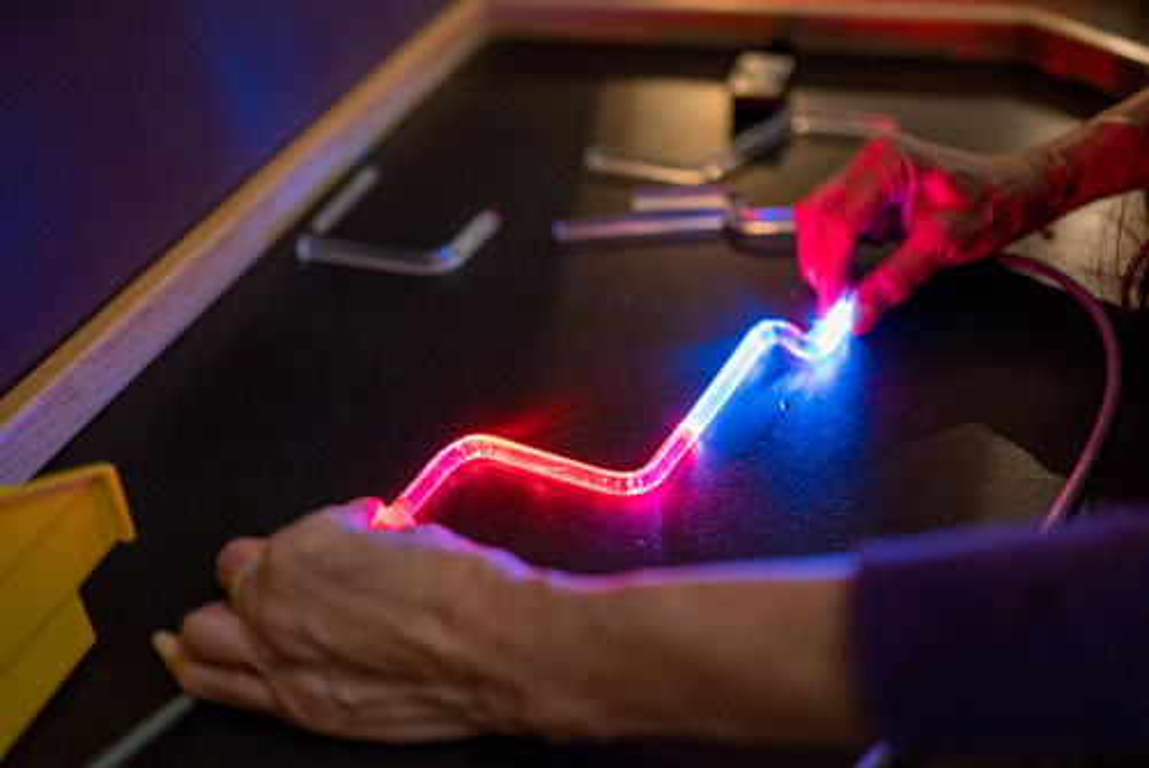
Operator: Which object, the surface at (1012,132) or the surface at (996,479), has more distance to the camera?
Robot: the surface at (1012,132)
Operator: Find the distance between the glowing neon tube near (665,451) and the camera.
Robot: ~582 millimetres
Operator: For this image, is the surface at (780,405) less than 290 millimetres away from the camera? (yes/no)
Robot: no
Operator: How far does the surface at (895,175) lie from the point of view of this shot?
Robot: ~649 millimetres
